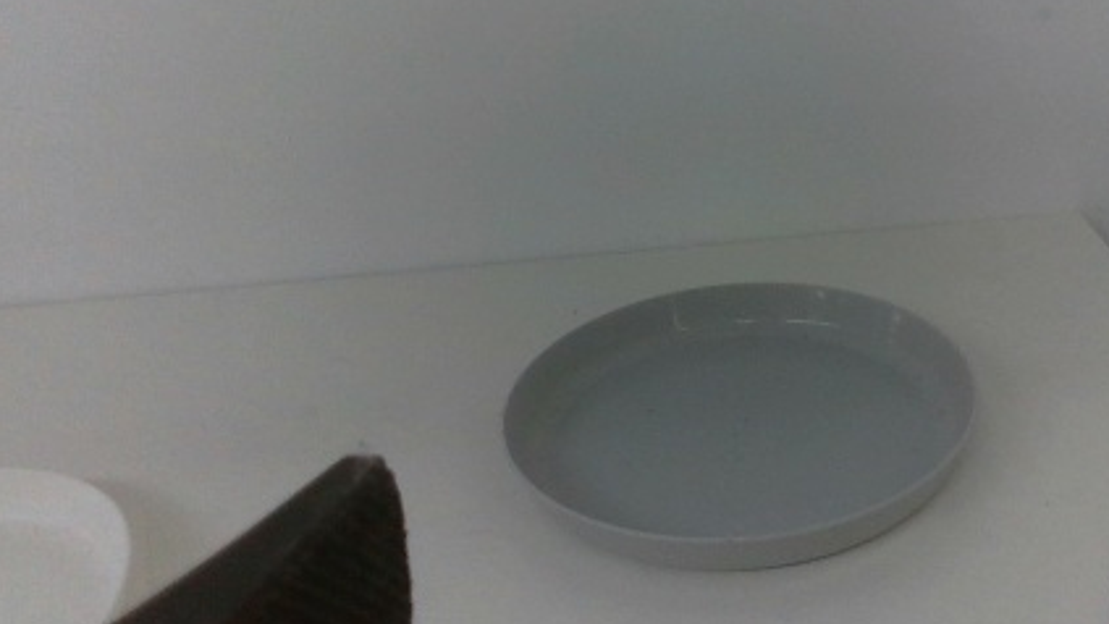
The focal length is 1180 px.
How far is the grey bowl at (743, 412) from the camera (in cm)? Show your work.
Real size ≈ 18.1 cm
Edge pixels: (504, 427), (968, 427)
Apparent size = 968 - 504 = 464 px
Depth = focal length × real size / apparent size = 1180 × 18.1 / 464 = 46.0 cm
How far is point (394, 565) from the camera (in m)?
0.11
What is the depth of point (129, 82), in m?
0.62
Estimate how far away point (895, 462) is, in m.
0.45
